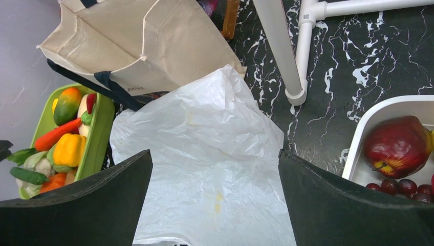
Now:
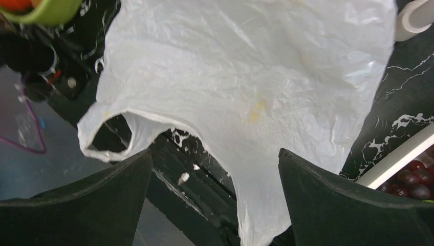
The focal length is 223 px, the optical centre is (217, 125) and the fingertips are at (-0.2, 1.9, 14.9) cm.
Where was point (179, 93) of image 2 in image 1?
[164, 214]
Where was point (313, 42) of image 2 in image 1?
[217, 141]
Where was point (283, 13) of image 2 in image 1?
[194, 133]
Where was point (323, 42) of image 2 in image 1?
[221, 139]
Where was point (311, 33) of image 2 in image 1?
[213, 137]
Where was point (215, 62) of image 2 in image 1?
[181, 179]
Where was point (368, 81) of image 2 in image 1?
[263, 147]
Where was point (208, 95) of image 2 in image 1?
[184, 206]
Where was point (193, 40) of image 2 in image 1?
[162, 171]
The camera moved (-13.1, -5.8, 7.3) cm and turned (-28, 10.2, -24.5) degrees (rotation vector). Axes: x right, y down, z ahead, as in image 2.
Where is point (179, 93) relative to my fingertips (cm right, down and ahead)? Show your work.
In image 1: (164, 214)
Lens distortion: small
Corrected for the turn = (164, 214) rotated by (28, -10.2, 24.5) degrees = (113, 66)
Disparity in x = 113 − 179 = -66 px
Pixels from centre = 113 − 217 = -104 px
Depth = (focal length × move right − pixels from centre × move ahead) ÷ disparity = (223 × (-13.1) − (-104) × 7.3) ÷ (-66) = (-2921.3 − (-759.2)) ÷ (-66) = -2162.1 ÷ (-66) = 32.8 cm
Right of the camera = (x − centre x) × depth ÷ focal length = (179 − 217) × 32.8 ÷ 223 = -5.6 cm
Down from the camera = (y − centre y) × depth ÷ focal length = (93 − 125) × 32.8 ÷ 223 = -4.7 cm
Offset = (right, down, depth) − fingertips = (-5.6, -4.7, 32.8) − (-0.2, 1.9, 14.9) = (-5.4, -6.6, 17.9) cm
Between the fingers? no
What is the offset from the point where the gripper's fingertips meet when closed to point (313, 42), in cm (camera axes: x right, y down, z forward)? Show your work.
In image 1: (217, 141)
Lens distortion: small
Corrected for the turn = (217, 141) rotated by (28, -10.2, 24.5) degrees = (193, 18)
Disparity in x = 193 − 313 = -120 px
Pixels from centre = 193 − 217 = -24 px
Depth = (focal length × move right − pixels from centre × move ahead) ÷ disparity = (223 × (-13.1) − (-24) × 7.3) ÷ (-120) = (-2921.3 − (-175.2)) ÷ (-120) = -2746.1 ÷ (-120) = 22.9 cm
Right of the camera = (x − centre x) × depth ÷ focal length = (313 − 217) × 22.9 ÷ 223 = 9.9 cm
Down from the camera = (y − centre y) × depth ÷ focal length = (42 − 125) × 22.9 ÷ 223 = -8.5 cm
Offset = (right, down, depth) − fingertips = (9.9, -8.5, 22.9) − (-0.2, 1.9, 14.9) = (10.1, -10.4, 8.0) cm
Between the fingers? no
